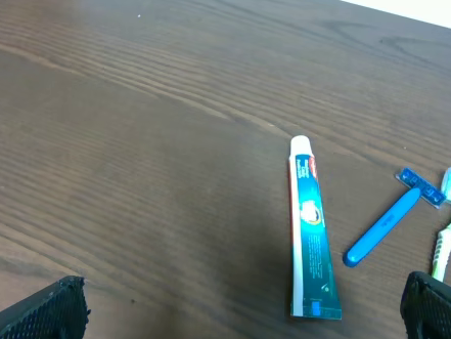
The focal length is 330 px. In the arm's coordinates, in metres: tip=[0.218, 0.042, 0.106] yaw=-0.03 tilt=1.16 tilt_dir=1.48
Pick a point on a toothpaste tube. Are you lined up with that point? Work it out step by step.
Toothpaste tube: pixel (310, 230)
Where the gripper would land if lowered vertically: below the picture
Offset right in the picture: about 0.065 m
Offset up in the picture: about 0.085 m
Picture right, in the arm's axes = (cos(yaw), sin(yaw)) = (cos(-0.03), sin(-0.03)) = (1.000, -0.030)
Picture up, in the arm's axes = (-sin(yaw), cos(yaw)) = (0.030, 1.000)
Move = offset right * picture right + offset up * picture up = 0.065 * (1.000, -0.030) + 0.085 * (0.030, 1.000) = (0.068, 0.083) m
Target = tip + move = (0.218, 0.042) + (0.068, 0.083) = (0.286, 0.125) m
Length of the move = sqrt(0.068^2 + 0.083^2) = 0.107 m
Lined up (within 0.02 m)? 0.107 >= 0.02, so no
